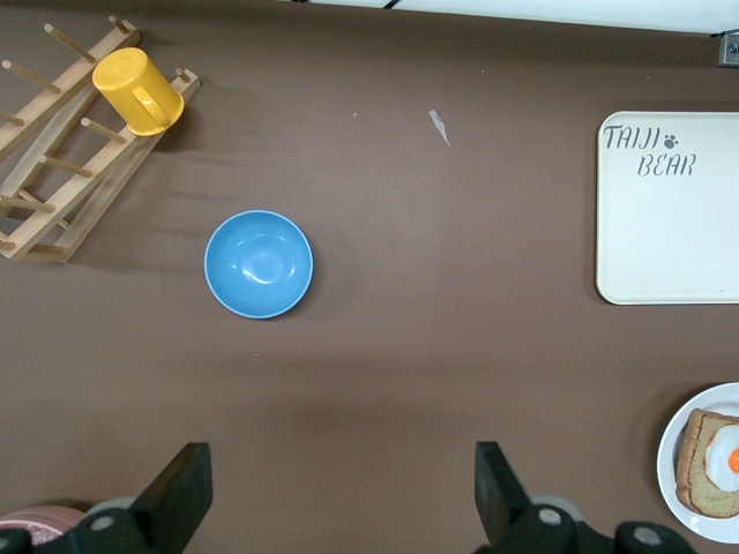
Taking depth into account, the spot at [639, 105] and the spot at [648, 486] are 21.1 in apart.
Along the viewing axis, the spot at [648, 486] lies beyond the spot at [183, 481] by 19.8 in.
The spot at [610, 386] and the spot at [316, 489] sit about 17.1 in from each other.
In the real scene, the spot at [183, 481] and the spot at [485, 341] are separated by 21.0 in, point to point.
